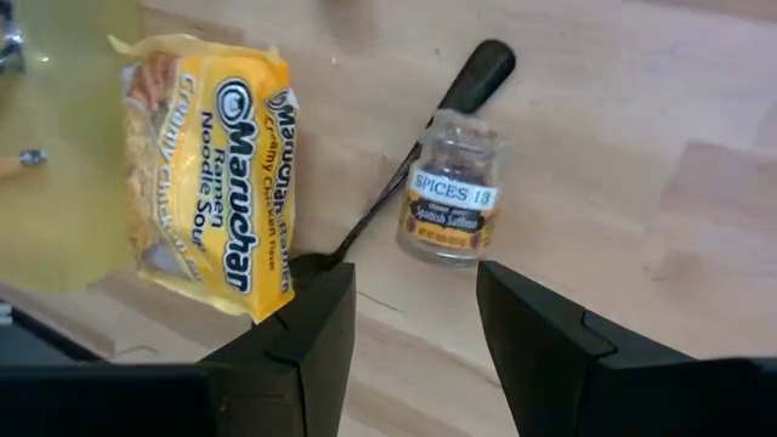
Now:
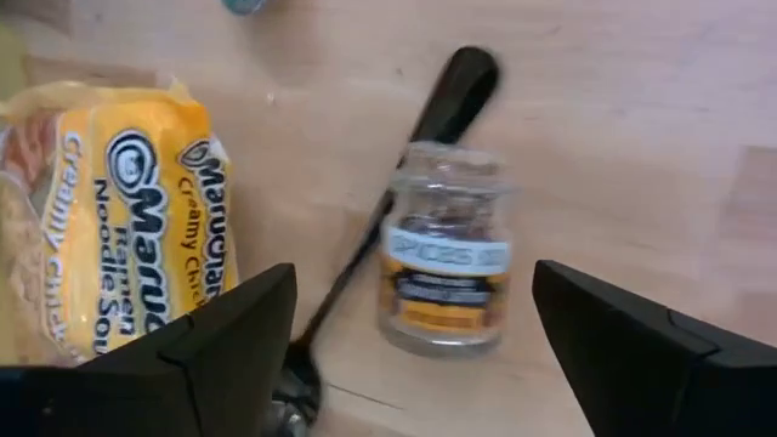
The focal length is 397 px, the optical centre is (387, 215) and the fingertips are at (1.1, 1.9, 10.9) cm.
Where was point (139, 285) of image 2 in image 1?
[229, 192]
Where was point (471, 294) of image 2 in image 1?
[466, 221]
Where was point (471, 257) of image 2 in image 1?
[470, 195]
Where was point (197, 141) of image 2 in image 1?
[280, 91]
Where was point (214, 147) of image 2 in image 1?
[289, 96]
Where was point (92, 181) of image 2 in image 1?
[200, 112]
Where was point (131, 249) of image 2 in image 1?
[226, 166]
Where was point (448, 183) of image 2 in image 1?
[460, 142]
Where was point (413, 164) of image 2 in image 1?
[437, 125]
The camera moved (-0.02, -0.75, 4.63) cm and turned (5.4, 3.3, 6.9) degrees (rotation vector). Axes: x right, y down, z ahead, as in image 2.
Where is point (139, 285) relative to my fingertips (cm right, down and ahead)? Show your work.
Same point in image 1: (229, 192)
Lens distortion: small
With the camera's turn undone = (229, 192) rotated by (-5.4, -3.3, -6.9) degrees = (202, 250)
Parallax in x = 202 - 139 = 63 px
Pixels from centre = 202 - 387 = -185 px
Depth = (focal length · move right - pixels from centre · move ahead) / parallax = (397 · (-0.02) - (-185) · 4.63) / 63 = (-7.94 - (-856.55)) / 63 = 848.61 / 63 = 13.5 cm
Right of the camera ≈ -8.6 cm
Down from the camera ≈ 2.4 cm
Offset = (right, down, depth) - fingertips = (-8.6, 2.4, 13.5) - (1.1, 1.9, 10.9) = (-9.7, 0.5, 2.6) cm
Between the fingers? no
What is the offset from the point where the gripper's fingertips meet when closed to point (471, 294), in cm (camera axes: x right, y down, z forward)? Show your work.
Same point in image 1: (466, 221)
Lens distortion: small
With the camera's turn undone = (466, 221) rotated by (-5.4, -3.3, -6.9) degrees = (445, 250)
Parallax in y = 250 - 294 = -44 px
Pixels from centre = 250 - 215 = 35 px
Depth = (focal length · move down - pixels from centre · move ahead) / parallax = (397 · (-0.75) - 35 · 4.63) / (-44) = (-297.75 - 162.05) / (-44) = -459.8 / (-44) = 10.5 cm
Right of the camera = (x - centre x) · depth / focal length = (471 - 387) · 10.5 / 397 = 2.2 cm
Down from the camera = (y - centre y) · depth / focal length = (294 - 215) · 10.5 / 397 = 2.1 cm
Offset = (right, down, depth) - fingertips = (2.2, 2.1, 10.5) - (1.1, 1.9, 10.9) = (1.1, 0.2, -0.4) cm
Between the fingers? yes
